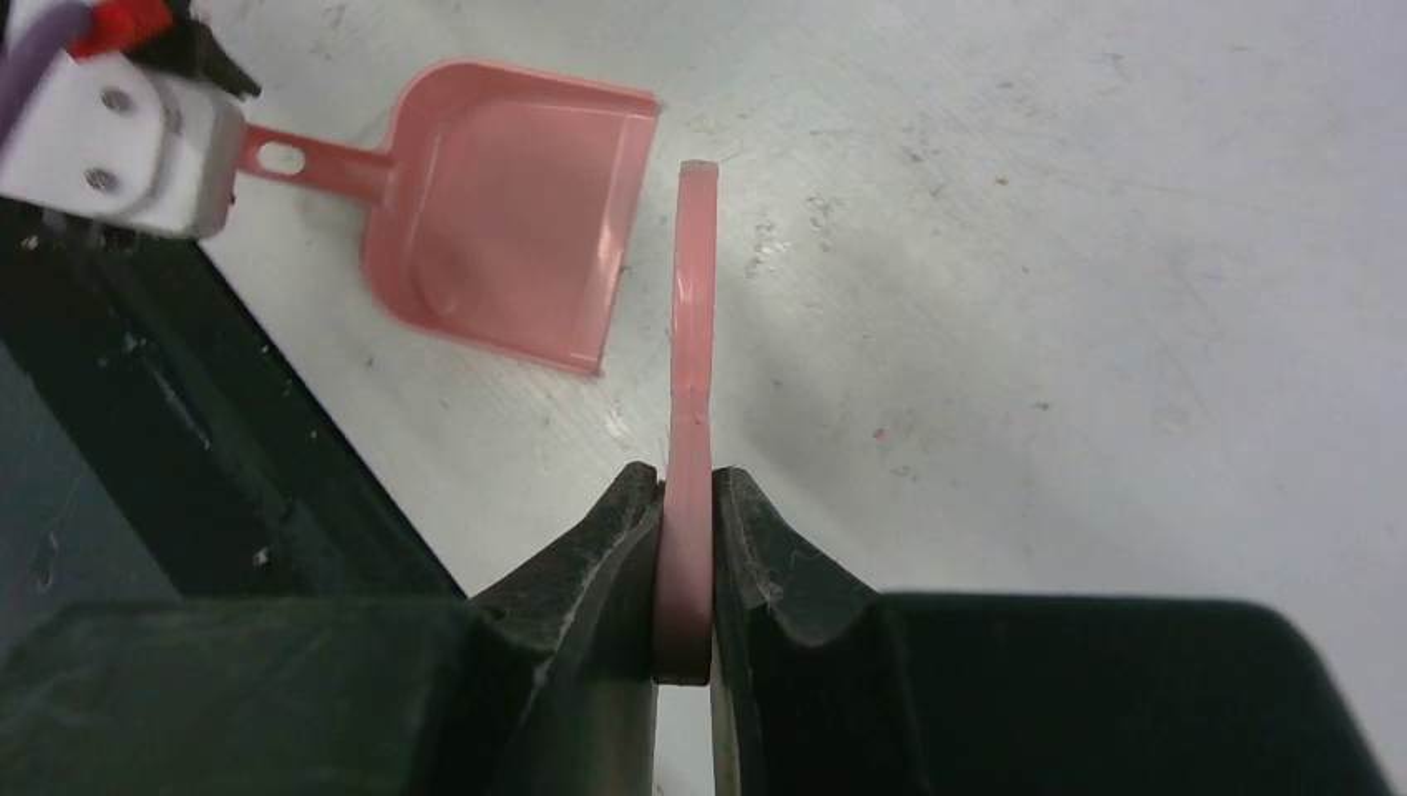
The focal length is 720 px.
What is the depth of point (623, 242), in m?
0.366
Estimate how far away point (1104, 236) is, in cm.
32.6
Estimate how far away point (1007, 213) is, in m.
0.333
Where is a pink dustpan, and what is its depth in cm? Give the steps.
Position in the image: (495, 183)
Edge pixels: (406, 322), (467, 62)
Apparent span = √((467 − 406)² + (322 − 62)²) = 267 px
True span ≈ 13.5 cm
Depth = focal length × true span / apparent span = 720 × 13.5 / 267 = 36.4 cm
